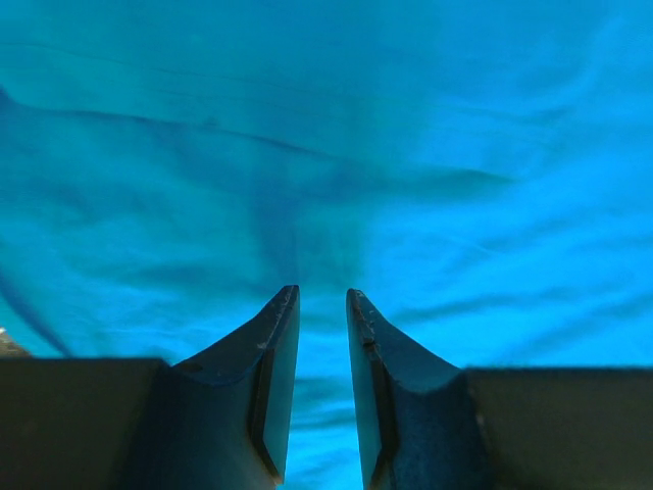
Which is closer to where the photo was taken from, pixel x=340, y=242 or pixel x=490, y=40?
pixel x=490, y=40
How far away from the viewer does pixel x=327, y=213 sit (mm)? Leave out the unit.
142
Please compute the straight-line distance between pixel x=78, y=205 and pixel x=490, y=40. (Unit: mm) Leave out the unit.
138
